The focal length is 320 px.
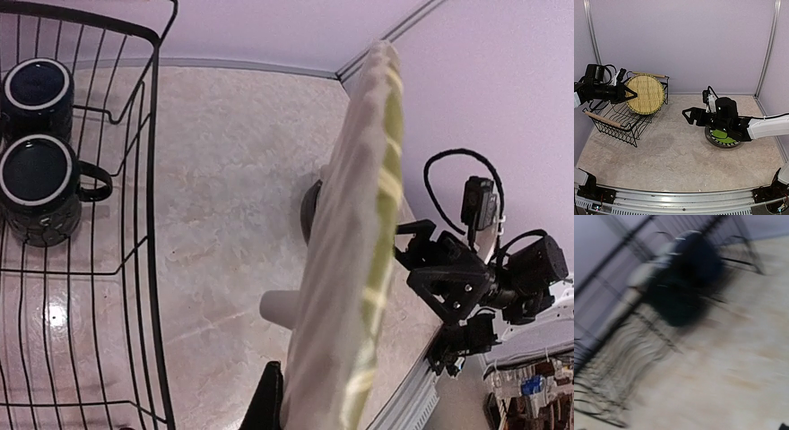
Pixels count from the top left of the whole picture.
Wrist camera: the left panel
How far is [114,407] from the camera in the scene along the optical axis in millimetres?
255

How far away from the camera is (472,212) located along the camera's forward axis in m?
0.292

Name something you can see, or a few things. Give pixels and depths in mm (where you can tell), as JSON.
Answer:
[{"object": "dark blue mug", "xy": [36, 89], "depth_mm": 220}, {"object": "pale cylinder", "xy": [280, 307]}, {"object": "plate", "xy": [355, 270], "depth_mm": 68}, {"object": "dark green mug", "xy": [38, 187], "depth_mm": 201}, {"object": "rack", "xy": [149, 223], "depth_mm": 212}]

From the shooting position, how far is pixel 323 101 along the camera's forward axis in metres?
0.736

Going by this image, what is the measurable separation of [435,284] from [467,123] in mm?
590

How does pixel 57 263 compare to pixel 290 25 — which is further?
pixel 290 25

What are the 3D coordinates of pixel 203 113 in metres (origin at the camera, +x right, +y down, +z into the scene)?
(-0.138, -0.166, 0.487)

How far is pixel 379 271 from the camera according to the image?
0.223 feet

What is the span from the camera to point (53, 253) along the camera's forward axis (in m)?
0.278

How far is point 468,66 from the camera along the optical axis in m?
0.653

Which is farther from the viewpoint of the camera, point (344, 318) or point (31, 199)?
point (31, 199)

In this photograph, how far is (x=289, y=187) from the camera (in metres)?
0.542

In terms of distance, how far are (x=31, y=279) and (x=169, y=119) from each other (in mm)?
299

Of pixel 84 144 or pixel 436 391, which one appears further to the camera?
pixel 436 391

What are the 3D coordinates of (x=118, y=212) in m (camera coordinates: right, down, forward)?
(-0.204, -0.004, 0.345)

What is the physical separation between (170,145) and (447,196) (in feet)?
2.301

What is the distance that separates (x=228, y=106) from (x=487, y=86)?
623 millimetres

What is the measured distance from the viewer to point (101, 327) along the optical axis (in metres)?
0.284
